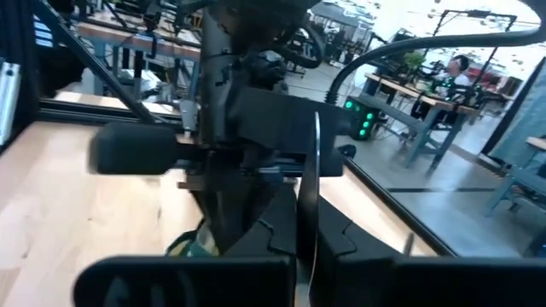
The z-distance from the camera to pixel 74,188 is 0.41 m.
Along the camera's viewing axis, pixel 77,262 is 0.31 m out.
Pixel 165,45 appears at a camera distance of 1.65 m.
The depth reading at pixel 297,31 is 0.18 m.
